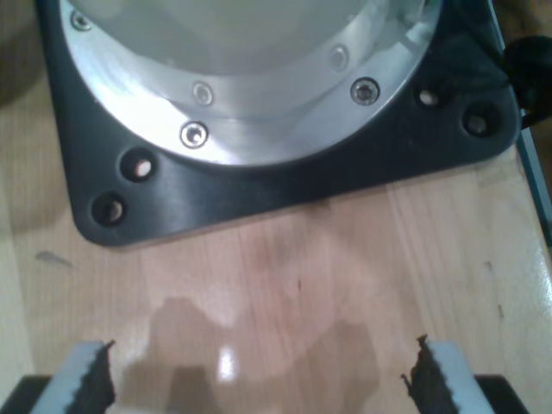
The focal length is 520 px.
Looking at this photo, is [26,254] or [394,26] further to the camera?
[26,254]

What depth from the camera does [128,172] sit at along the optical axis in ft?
0.571

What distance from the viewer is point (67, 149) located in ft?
0.575

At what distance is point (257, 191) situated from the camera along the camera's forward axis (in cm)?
16.8

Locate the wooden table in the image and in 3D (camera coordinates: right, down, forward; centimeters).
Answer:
[301, 277], at (0.8, 2.1, 16.8)

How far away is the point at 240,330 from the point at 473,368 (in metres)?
0.073

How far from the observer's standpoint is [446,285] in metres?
0.164

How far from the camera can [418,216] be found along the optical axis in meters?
0.167

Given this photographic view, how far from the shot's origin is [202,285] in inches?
6.74

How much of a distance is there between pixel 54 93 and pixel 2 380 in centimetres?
9.6

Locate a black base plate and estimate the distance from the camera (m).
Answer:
[285, 186], 0.167 m

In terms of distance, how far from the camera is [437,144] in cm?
16.4

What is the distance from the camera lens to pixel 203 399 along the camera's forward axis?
167mm

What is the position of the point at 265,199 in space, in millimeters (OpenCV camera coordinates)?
(-4, -4, 168)

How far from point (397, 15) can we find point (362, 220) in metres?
0.063

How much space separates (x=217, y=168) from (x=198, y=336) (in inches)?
2.14

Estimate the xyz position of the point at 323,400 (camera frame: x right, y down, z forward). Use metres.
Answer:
(0.014, 0.059, 0.164)
